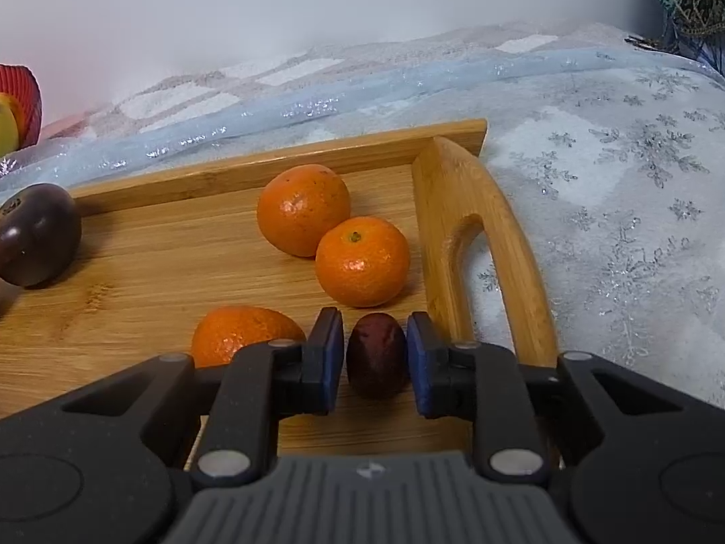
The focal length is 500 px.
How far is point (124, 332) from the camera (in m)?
0.208
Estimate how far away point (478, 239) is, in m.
0.210
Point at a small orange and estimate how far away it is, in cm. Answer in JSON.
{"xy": [361, 259], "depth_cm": 18.6}
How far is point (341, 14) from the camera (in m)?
0.579
